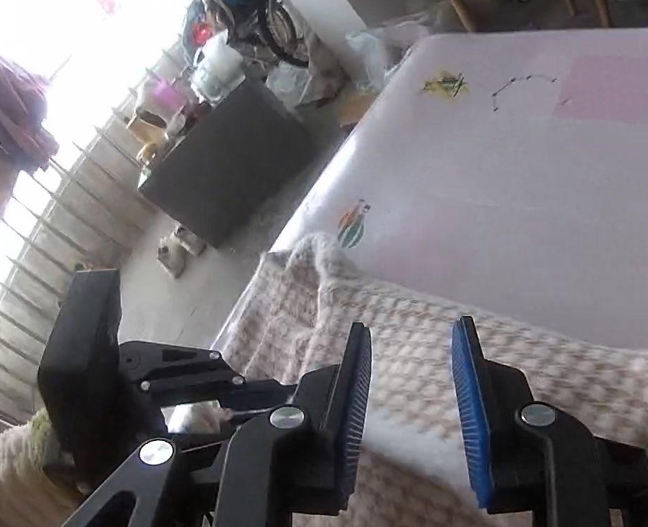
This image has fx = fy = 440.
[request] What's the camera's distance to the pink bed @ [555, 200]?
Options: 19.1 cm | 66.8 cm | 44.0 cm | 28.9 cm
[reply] 28.9 cm
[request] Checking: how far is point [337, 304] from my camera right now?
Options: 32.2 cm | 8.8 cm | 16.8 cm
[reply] 32.2 cm
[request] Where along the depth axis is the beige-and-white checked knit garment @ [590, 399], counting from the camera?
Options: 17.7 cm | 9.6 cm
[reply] 17.7 cm
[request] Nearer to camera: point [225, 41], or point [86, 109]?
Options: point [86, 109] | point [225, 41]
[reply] point [225, 41]
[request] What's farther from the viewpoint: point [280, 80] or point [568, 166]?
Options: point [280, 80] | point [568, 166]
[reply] point [280, 80]
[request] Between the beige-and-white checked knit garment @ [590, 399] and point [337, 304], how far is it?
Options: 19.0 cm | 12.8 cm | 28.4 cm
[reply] 19.0 cm
